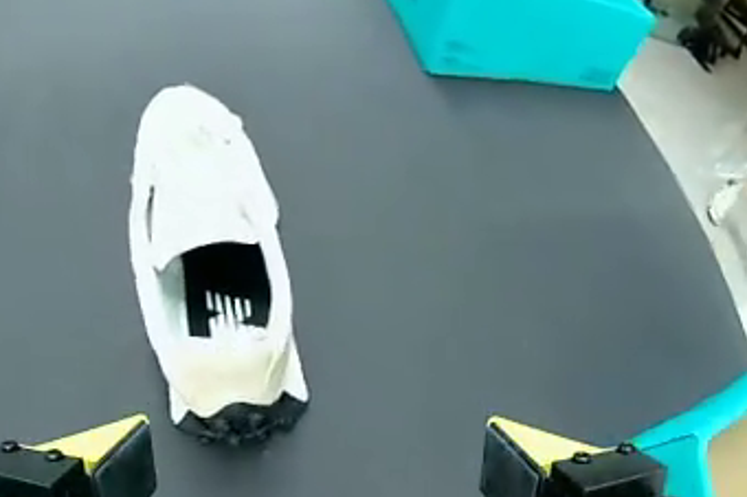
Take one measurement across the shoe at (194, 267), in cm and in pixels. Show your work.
Physical size ≈ 8.6 cm
Opposite edges: (135, 277), (281, 253)
Size in pixels = √((281 − 135)² + (277 − 253)²) = 148 px
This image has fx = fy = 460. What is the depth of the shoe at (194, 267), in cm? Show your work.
Depth = focal length × physical size ÷ size in pixels = 460 × 8.6 ÷ 148 = 26.7 cm
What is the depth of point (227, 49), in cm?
48.6
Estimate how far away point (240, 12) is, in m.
0.528
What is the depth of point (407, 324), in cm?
34.6
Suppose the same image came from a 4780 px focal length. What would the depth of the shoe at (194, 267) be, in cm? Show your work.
Depth = focal length × physical size ÷ size in pixels = 4780 × 8.6 ÷ 148 = 277.8 cm
